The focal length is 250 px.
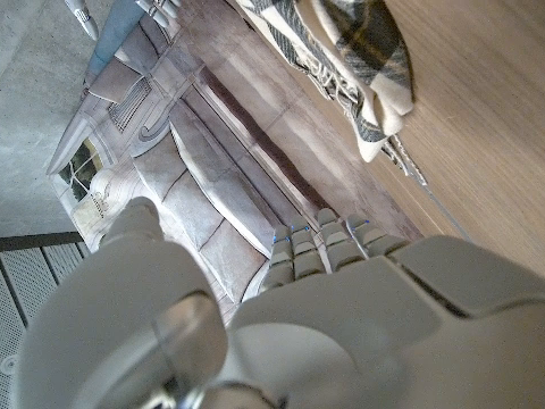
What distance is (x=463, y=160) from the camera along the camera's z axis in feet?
0.757

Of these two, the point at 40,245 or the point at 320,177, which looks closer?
the point at 320,177

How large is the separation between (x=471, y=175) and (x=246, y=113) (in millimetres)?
601

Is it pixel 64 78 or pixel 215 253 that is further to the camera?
pixel 64 78

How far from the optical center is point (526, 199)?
0.192 meters

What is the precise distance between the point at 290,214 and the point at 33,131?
3.587 feet

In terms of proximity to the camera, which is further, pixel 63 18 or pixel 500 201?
pixel 63 18

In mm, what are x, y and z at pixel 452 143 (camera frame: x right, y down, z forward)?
(157, -49, 228)

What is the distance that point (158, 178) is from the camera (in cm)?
78.5

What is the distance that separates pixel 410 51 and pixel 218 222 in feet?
2.005

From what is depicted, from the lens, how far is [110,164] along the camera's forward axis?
88.1 cm

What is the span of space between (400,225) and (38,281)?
1707mm

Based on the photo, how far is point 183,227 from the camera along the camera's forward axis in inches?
30.72

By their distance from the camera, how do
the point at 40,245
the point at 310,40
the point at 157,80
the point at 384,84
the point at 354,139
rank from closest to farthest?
the point at 384,84 → the point at 310,40 → the point at 354,139 → the point at 157,80 → the point at 40,245

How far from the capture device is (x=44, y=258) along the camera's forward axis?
1.366 m

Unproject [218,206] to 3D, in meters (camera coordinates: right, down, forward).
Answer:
(-0.154, 0.005, 0.710)

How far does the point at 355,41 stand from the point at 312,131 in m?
0.483

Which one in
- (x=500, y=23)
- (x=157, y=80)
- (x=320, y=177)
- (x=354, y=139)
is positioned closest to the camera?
(x=500, y=23)

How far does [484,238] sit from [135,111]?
3.197 feet

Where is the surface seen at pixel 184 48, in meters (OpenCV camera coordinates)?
(-0.290, -0.470, 0.831)

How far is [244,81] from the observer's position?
0.742 metres

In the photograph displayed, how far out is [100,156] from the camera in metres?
0.904

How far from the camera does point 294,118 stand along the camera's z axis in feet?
2.283
